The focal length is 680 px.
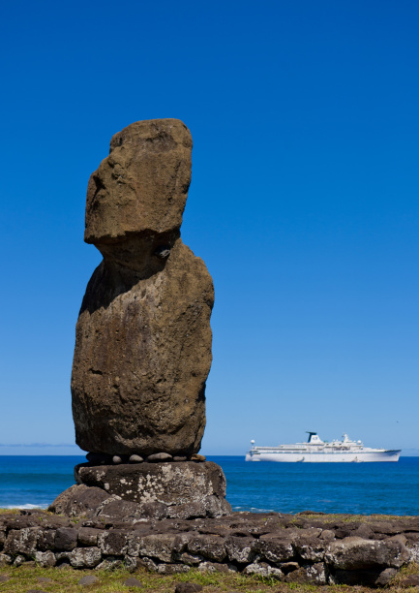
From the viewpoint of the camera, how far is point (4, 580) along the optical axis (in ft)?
28.5

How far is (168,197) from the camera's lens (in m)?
11.7

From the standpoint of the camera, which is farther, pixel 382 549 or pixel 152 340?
pixel 152 340

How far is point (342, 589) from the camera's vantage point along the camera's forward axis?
289 inches

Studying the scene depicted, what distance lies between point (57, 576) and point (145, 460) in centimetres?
320

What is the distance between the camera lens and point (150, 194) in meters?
11.6

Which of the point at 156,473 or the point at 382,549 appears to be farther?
the point at 156,473

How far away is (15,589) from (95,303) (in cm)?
539

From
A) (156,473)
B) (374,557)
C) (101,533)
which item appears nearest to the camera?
(374,557)

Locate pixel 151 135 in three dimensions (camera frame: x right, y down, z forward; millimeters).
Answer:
(-1039, -2883, 12098)

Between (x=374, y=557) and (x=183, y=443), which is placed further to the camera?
(x=183, y=443)

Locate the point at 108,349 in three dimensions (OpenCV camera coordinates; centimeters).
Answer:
(-174, 91, 1169)

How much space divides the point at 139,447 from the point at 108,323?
221cm

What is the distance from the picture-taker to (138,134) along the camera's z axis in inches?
480

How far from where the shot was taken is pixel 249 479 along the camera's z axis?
7386 cm

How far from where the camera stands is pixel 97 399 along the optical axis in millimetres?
11658

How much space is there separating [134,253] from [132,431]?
3.08 m

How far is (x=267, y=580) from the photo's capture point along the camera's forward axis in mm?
7805

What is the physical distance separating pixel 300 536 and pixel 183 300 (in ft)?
16.5

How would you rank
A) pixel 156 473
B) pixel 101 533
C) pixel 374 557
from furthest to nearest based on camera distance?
pixel 156 473 → pixel 101 533 → pixel 374 557

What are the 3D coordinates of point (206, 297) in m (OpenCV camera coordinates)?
(-0.05, 0.03, 12.37)

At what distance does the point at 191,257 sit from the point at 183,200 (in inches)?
42.7

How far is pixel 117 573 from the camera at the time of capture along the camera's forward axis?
856 cm
